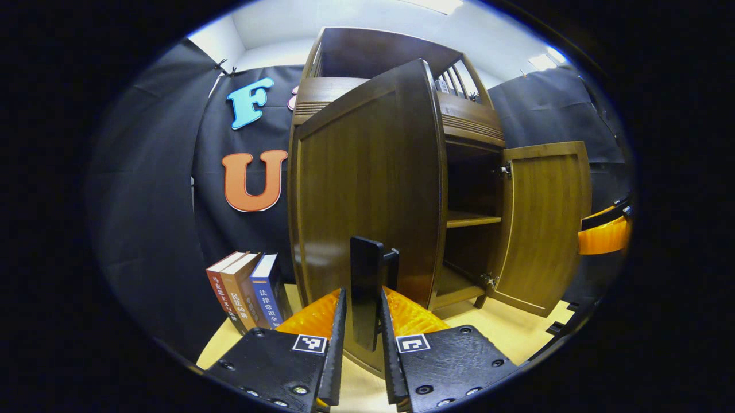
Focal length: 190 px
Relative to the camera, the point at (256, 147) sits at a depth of 25.7 inches.
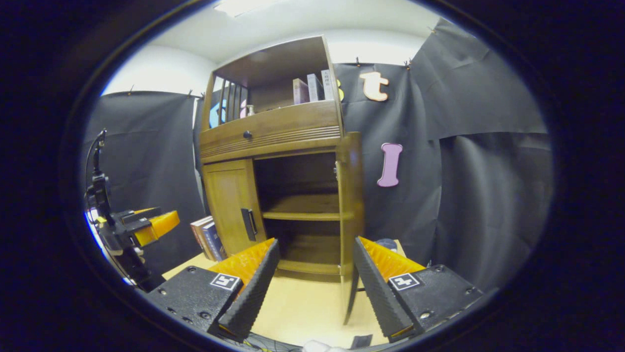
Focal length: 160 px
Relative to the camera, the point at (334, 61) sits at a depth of 33.8 inches.
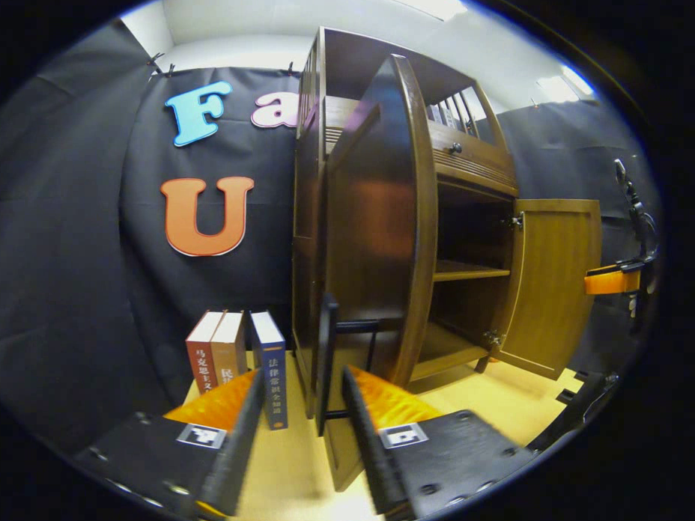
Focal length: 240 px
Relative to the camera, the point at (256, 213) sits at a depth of 28.1 inches.
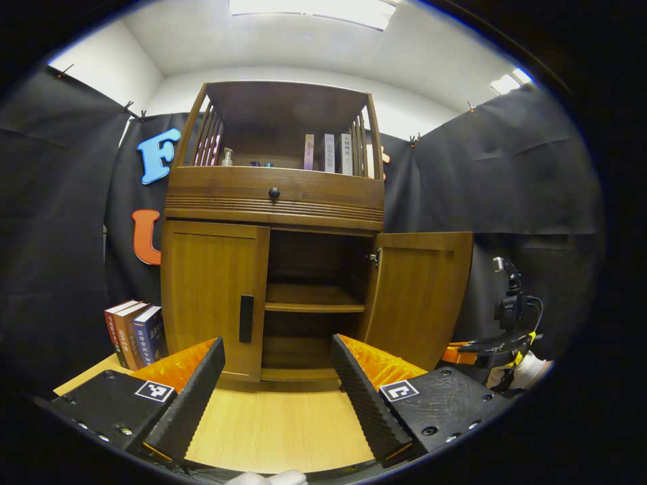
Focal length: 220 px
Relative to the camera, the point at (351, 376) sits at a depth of 4.0 inches.
